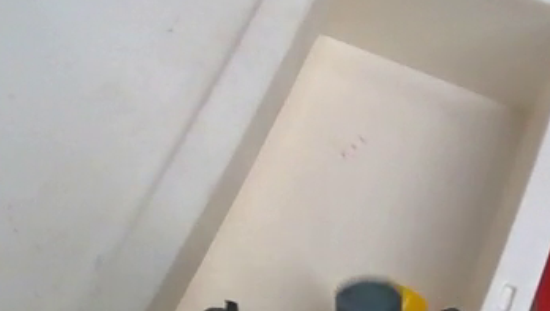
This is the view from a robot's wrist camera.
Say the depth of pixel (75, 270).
Roughly 199 mm
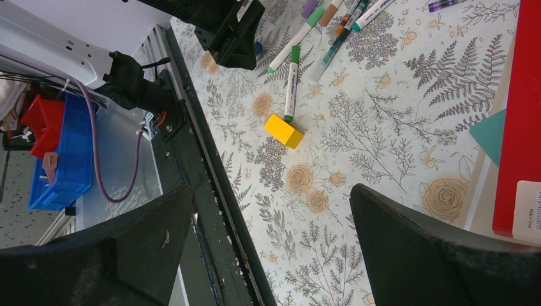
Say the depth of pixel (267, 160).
Roughly 412 mm
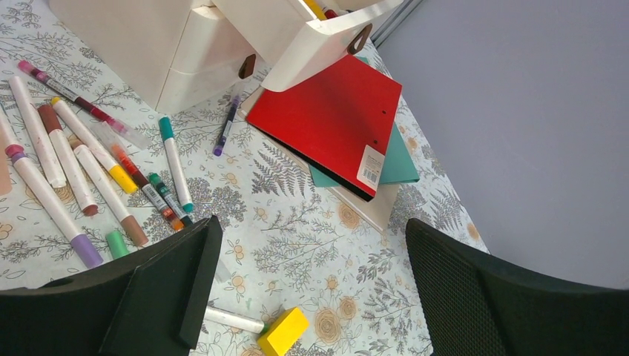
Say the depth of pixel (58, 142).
Roughly 303 mm
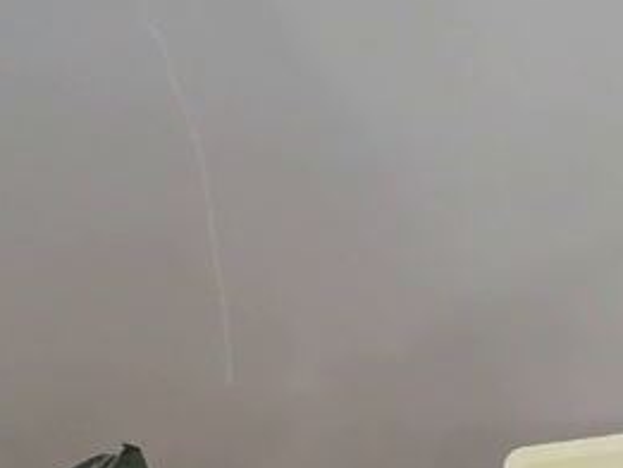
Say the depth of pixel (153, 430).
Roughly 773 mm
